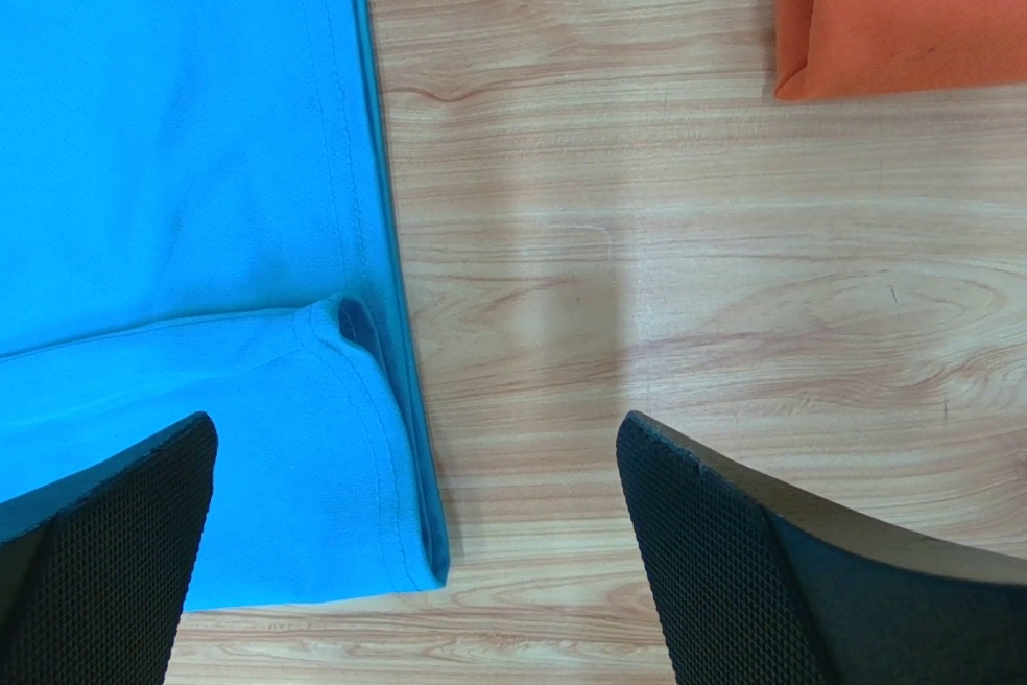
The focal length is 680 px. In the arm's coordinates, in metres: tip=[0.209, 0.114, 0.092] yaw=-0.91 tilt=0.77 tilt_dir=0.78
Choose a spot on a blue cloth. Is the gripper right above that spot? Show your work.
Blue cloth: at (76, 184)
Spot straight below the gripper: (450, 366)
Gap right in the picture ≈ -0.131 m
Gap up in the picture ≈ 0.064 m
Picture right, in the arm's axes = (cos(yaw), sin(yaw)) = (cos(-0.91), sin(-0.91)) = (0.614, -0.790)
Picture up, in the arm's axes = (-sin(yaw), cos(yaw)) = (0.790, 0.614)
Move = gap right × picture right + gap up × picture up = -0.131 × (0.614, -0.790) + 0.064 × (0.790, 0.614) = (-0.030, 0.143) m
New position = tip + move = (0.209, 0.114) + (-0.030, 0.143) = (0.179, 0.257) m
Length of the move = √((-0.030)² + 0.143²) = 0.146 m
Lined up (within 0.02 m)? 0.146 ≥ 0.02, so no
